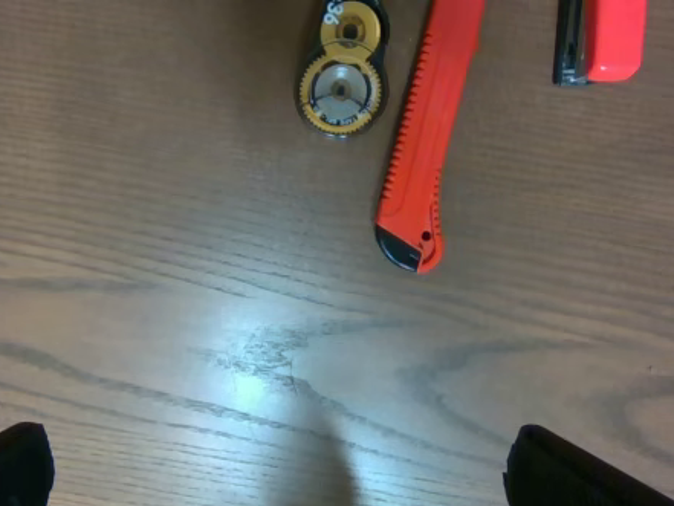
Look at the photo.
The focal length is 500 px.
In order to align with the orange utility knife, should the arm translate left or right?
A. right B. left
A
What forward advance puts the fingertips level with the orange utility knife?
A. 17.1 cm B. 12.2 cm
A
